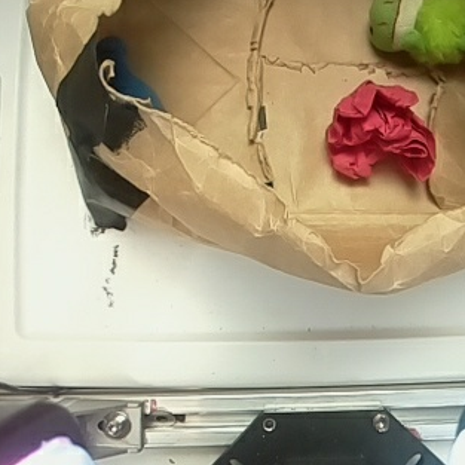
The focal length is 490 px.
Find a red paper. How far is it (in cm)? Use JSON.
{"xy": [375, 127], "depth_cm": 24.5}
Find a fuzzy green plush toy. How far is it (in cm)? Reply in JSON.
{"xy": [440, 25], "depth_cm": 25.5}
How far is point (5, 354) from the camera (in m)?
0.281
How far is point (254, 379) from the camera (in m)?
0.278
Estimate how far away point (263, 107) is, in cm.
28.7
